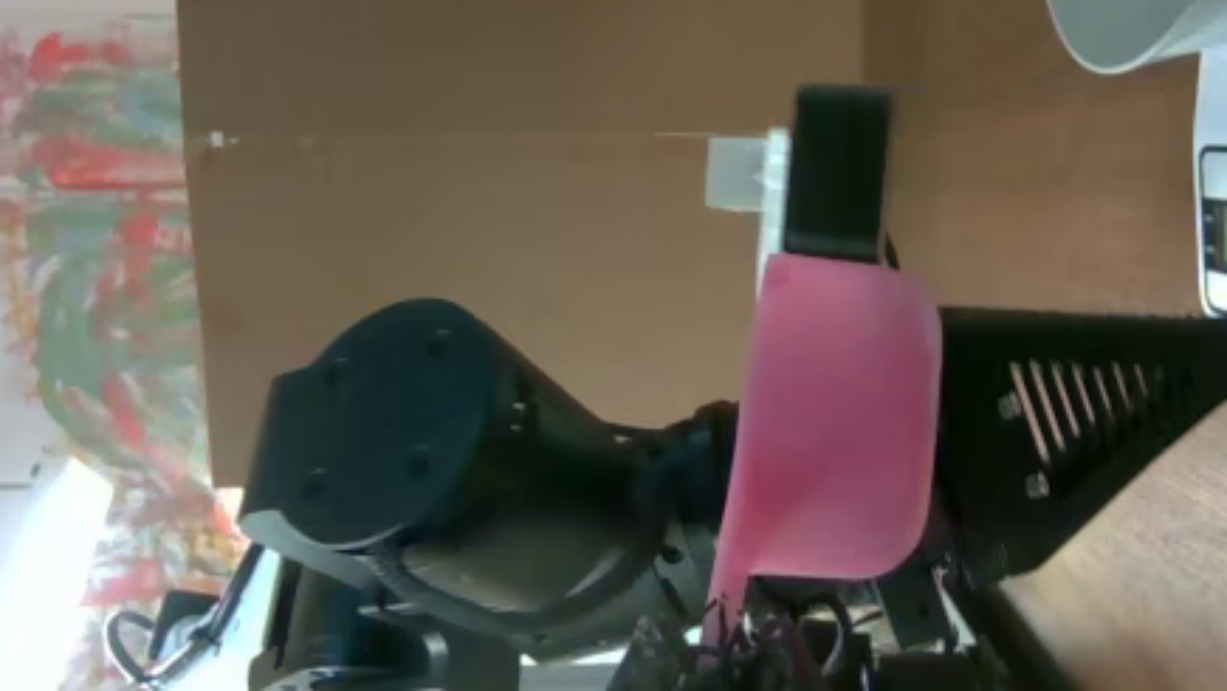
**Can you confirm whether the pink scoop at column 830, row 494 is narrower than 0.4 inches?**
nope

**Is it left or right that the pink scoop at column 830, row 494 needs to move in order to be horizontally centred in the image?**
left

